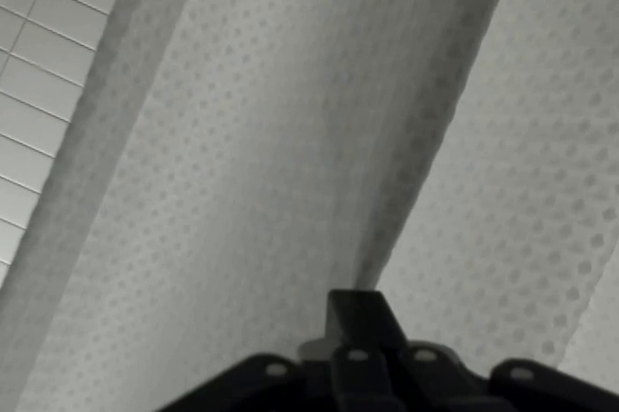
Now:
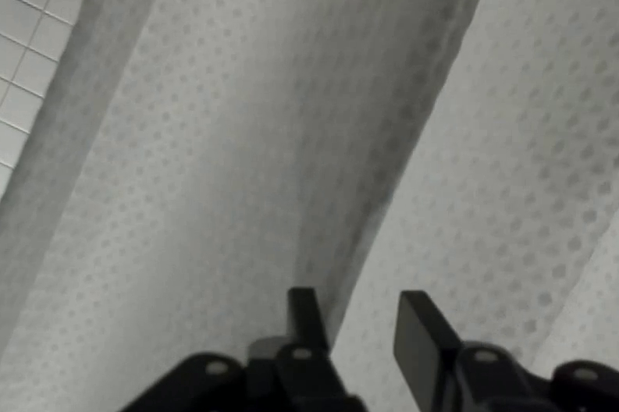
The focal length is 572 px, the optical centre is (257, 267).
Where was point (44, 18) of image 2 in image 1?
[11, 60]
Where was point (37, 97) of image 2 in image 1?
[5, 136]
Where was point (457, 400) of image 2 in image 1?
on the gripper
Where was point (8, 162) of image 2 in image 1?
out of view
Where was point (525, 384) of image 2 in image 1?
on the gripper
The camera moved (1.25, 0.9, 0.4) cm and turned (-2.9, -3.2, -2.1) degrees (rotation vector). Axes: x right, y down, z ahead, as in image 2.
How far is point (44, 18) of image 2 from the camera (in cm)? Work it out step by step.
Same point in image 1: (11, 60)
Lens distortion: small
Without the rotation = (11, 60) rotated by (2.9, 3.2, 2.1) degrees = (52, 23)
Shift in x = 52 - 44 = 8 px, too small to triangulate
Estimated depth ≈ 108.9 cm
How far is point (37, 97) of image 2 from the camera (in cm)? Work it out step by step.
Same point in image 1: (5, 136)
Lens distortion: small
Without the rotation = (5, 136) rotated by (2.9, 3.2, 2.1) degrees = (45, 100)
Shift in x = 45 - 37 = 8 px, too small to triangulate
Estimated depth ≈ 109.9 cm
